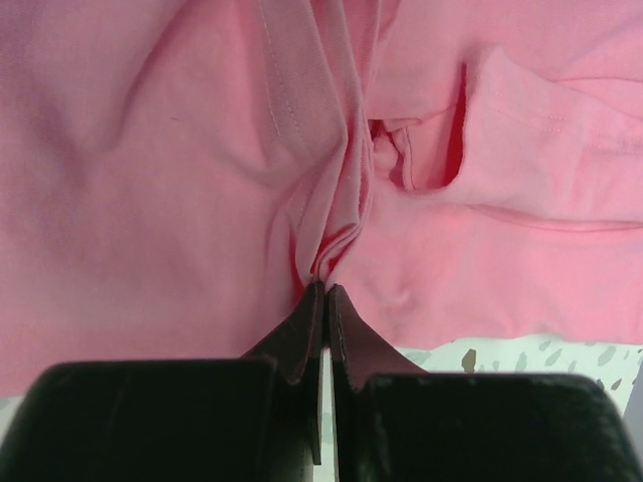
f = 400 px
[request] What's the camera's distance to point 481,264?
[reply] 0.206 m from the camera.
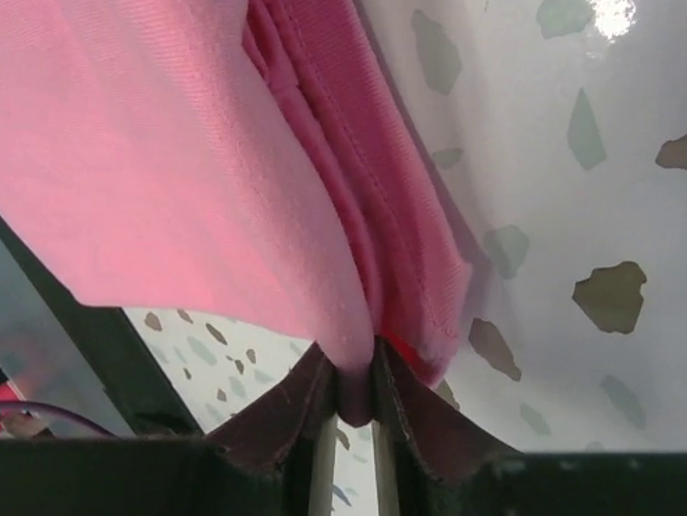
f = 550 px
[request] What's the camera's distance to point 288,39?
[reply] 0.118 m from the camera.
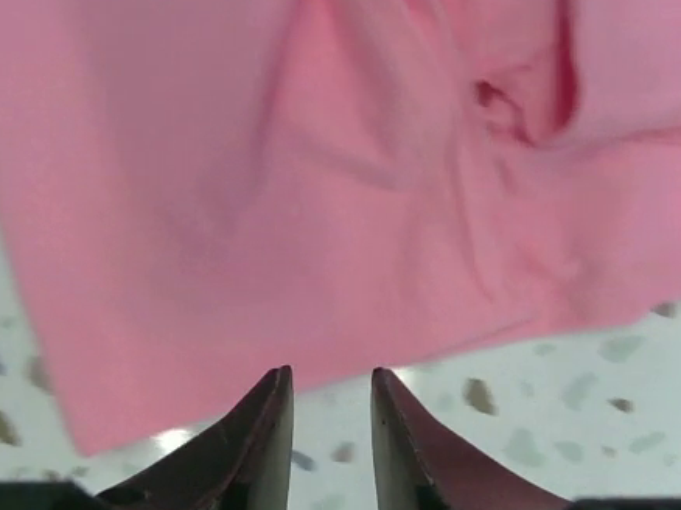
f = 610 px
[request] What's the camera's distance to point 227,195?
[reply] 0.248 m from the camera.
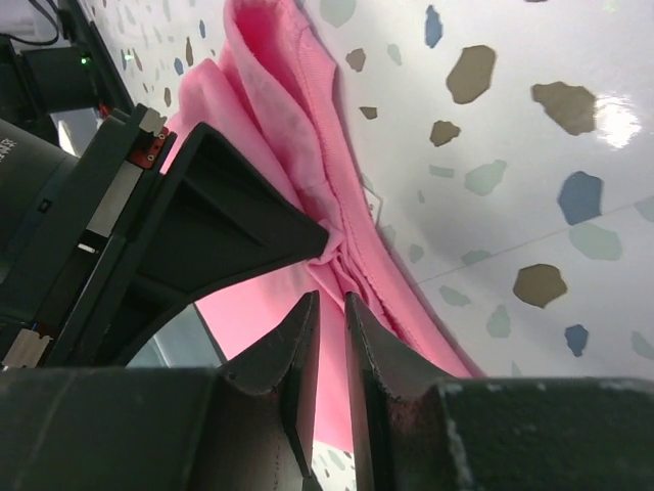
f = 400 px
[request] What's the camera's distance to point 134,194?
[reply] 0.138 m from the camera.
